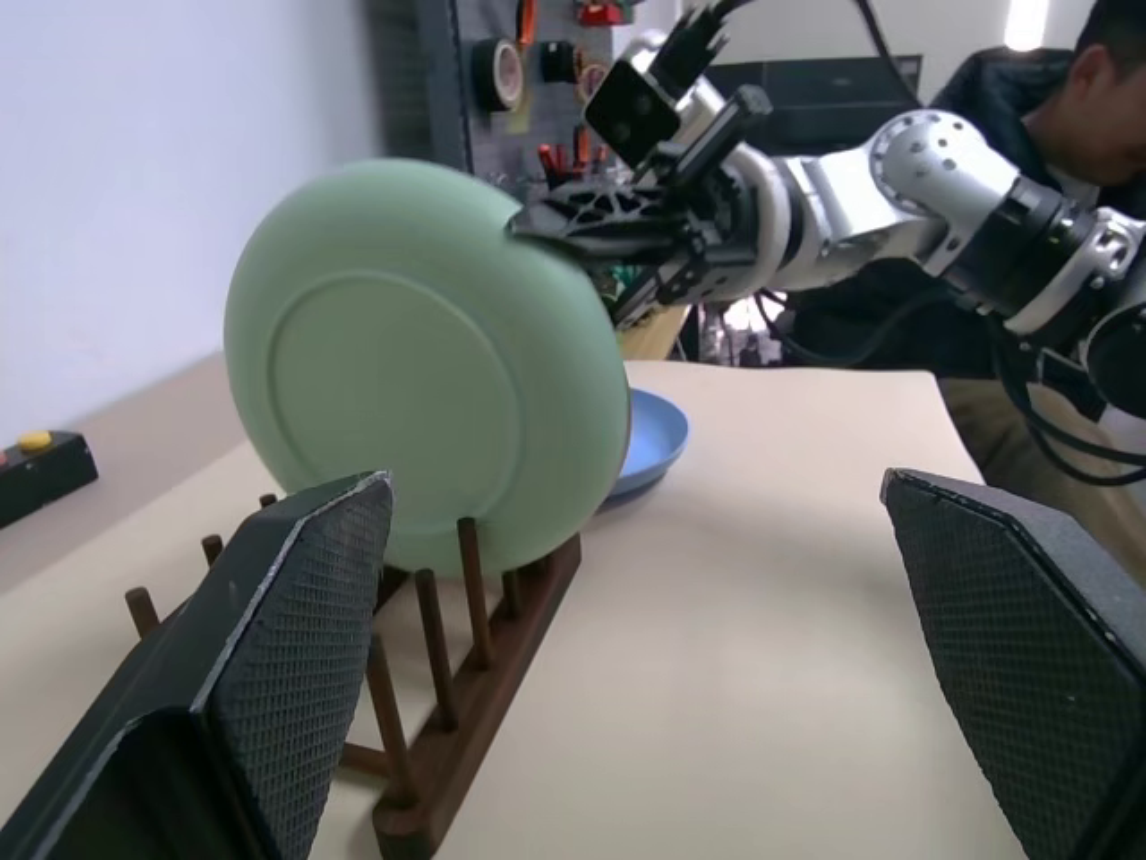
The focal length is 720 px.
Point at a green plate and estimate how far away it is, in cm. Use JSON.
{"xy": [419, 344], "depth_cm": 28.2}
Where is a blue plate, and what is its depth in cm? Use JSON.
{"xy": [658, 438], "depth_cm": 55.6}
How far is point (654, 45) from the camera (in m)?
0.326
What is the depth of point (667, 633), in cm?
35.5
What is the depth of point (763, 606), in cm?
37.1
